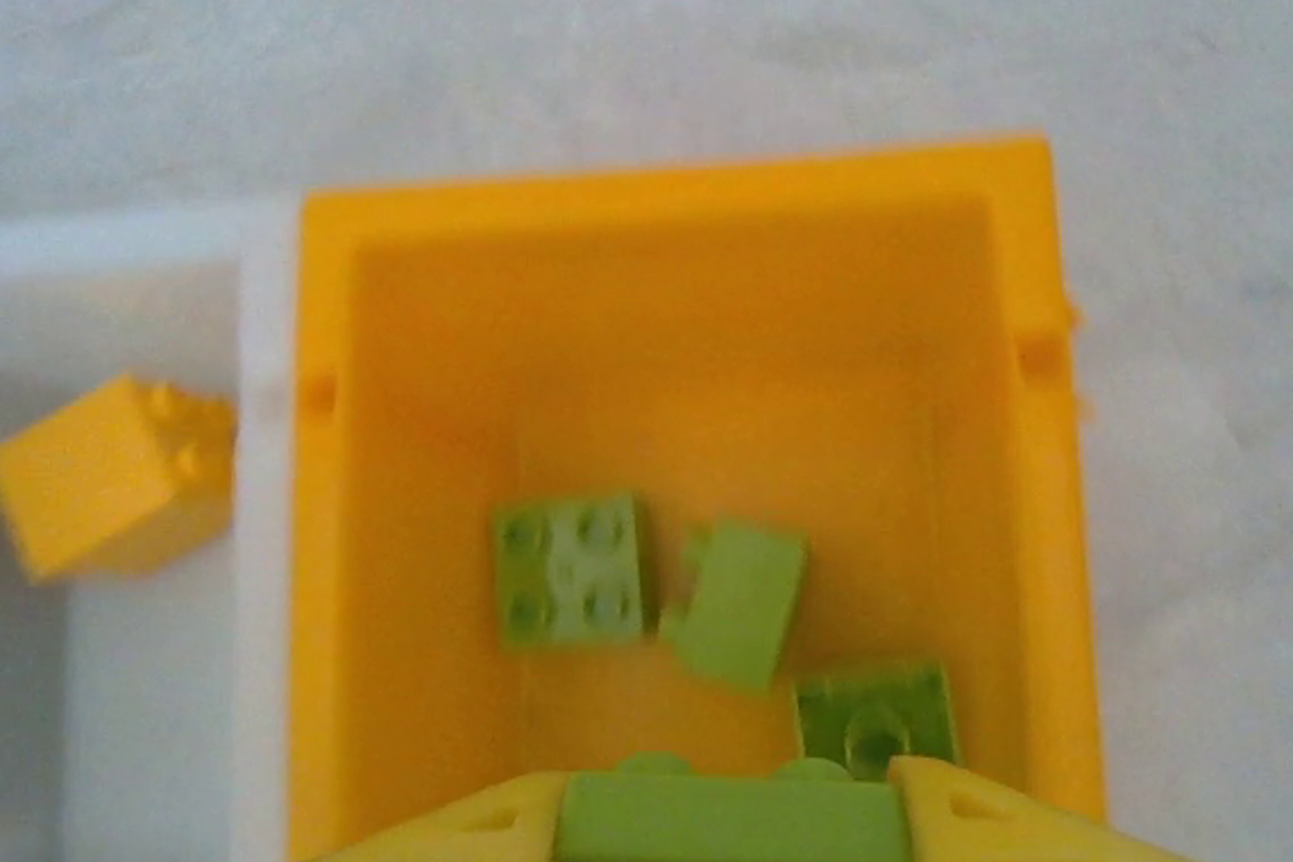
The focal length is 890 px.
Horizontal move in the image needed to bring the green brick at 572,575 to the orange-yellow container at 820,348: right.
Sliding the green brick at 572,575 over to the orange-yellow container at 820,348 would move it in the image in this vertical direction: up.
